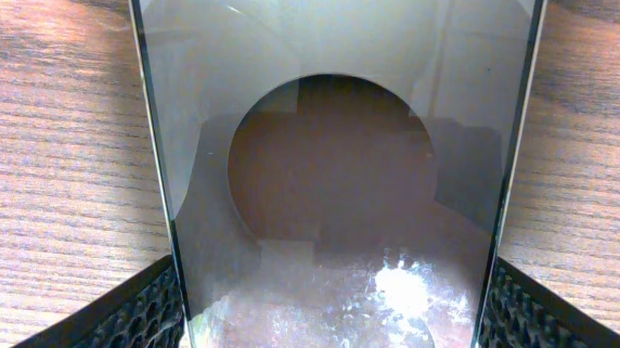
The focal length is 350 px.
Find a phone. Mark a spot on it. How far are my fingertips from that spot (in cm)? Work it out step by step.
Where the fingertips would meet: pixel (331, 278), depth: about 9.5 cm
Phone: pixel (337, 69), depth: about 7.0 cm
Forward = object depth - fingertip depth = 7.0 - 9.5 = -2.5 cm
Right of the fingertips: about 0.2 cm
Down from the fingertips: about -5.0 cm
Total distance = sqrt(forward^2 + right^2 + down^2) = sqrt((-2.5)^2 + 0.2^2 + (-5.0)^2) = 5.6 cm
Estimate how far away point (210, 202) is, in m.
0.079
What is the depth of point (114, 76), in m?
0.078
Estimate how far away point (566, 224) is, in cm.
9.0
